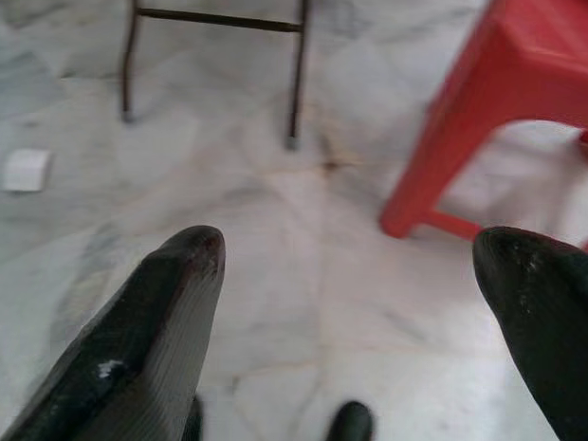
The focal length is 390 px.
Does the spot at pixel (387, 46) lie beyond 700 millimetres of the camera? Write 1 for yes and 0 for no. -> 1
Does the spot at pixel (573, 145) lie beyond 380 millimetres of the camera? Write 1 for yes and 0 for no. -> 1
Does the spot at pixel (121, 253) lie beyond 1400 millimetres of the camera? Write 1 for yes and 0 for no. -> 0
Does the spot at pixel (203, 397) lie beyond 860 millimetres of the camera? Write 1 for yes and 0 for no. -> 0
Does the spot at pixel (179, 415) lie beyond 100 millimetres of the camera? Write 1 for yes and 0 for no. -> 0
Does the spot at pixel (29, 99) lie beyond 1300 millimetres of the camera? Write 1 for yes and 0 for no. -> 0
